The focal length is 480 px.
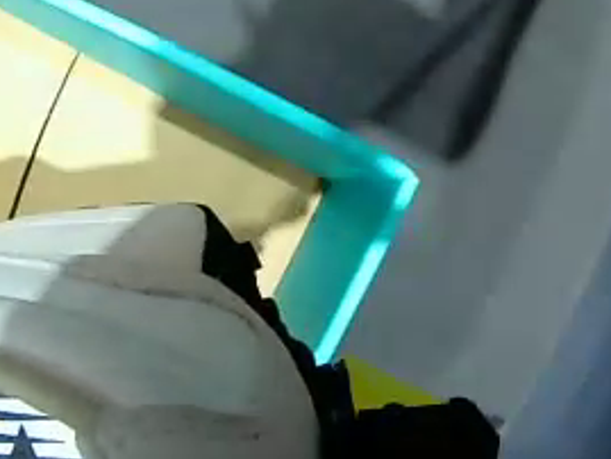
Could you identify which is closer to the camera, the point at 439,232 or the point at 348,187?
the point at 348,187

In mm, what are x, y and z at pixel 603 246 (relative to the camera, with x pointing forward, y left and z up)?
(419, -299, -23)

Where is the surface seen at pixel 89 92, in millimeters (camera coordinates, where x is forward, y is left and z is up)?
(318, 159, 97)

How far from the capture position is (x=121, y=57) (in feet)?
0.826

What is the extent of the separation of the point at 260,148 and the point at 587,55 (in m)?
0.319

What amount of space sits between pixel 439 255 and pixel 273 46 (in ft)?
0.698

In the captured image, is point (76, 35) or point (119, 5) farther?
point (119, 5)

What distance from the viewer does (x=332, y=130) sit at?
0.215 meters

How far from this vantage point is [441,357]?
0.406m

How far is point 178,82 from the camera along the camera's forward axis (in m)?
0.243

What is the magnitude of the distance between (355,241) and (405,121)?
0.490 ft

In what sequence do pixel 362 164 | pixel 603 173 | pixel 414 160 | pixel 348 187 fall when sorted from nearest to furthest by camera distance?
pixel 362 164
pixel 348 187
pixel 414 160
pixel 603 173

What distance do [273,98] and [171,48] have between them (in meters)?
0.052

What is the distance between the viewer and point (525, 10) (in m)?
0.361

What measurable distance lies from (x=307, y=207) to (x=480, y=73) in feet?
0.595

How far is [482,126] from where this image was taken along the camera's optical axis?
0.373 metres

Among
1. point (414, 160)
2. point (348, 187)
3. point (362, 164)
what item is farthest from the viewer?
point (414, 160)

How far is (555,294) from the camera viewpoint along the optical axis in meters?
0.417

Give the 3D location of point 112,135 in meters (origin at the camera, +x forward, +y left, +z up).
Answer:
(0.327, 0.141, 0.066)

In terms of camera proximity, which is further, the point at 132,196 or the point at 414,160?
the point at 414,160

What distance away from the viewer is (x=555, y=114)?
0.383m

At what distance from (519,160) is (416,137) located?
10.0 centimetres

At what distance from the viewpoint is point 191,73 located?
0.207 metres
